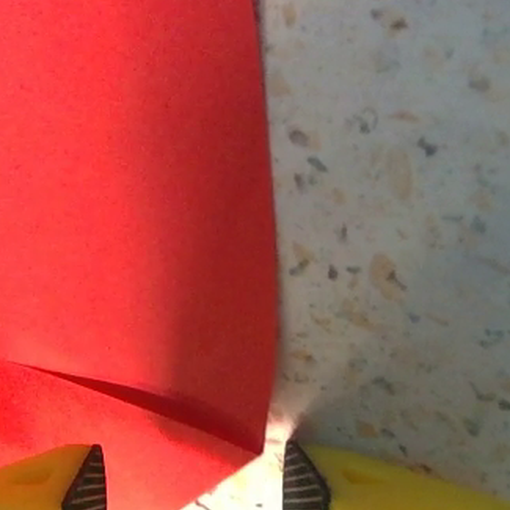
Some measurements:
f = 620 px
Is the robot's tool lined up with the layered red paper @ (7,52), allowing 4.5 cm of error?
no

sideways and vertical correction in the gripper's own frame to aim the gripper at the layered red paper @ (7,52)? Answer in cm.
left: 2.9 cm, then up: 5.8 cm

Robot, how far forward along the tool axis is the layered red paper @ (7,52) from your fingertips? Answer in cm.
approx. 2.8 cm

